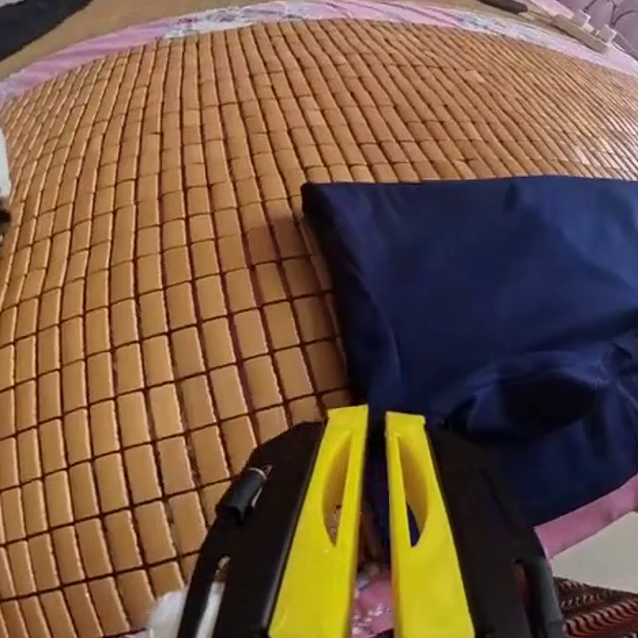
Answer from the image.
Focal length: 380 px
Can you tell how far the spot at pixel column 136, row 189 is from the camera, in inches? Estimated at 14.2 in.
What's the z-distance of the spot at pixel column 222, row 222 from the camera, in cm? 33.4 cm or so.
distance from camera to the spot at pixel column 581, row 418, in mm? The camera is 243 mm from the spot at pixel column 581, row 418.
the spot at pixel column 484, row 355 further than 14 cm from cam yes
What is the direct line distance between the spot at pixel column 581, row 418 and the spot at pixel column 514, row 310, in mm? Around 104 mm.
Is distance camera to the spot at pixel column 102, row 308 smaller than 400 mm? yes
